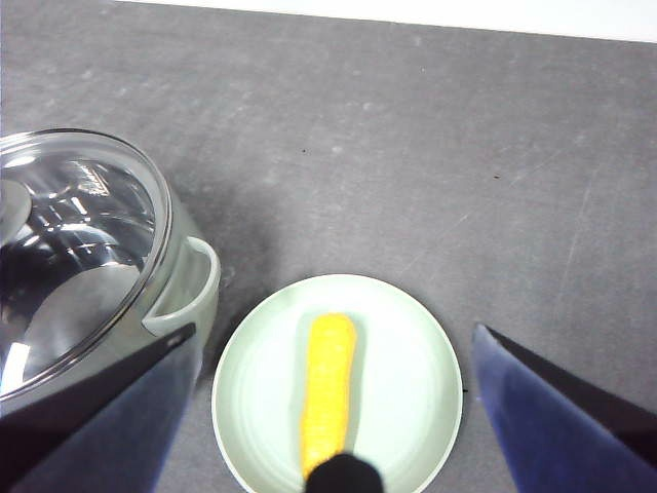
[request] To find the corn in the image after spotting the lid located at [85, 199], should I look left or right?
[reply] right
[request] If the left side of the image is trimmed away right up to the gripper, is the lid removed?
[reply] yes
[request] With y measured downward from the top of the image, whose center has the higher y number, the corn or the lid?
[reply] the corn
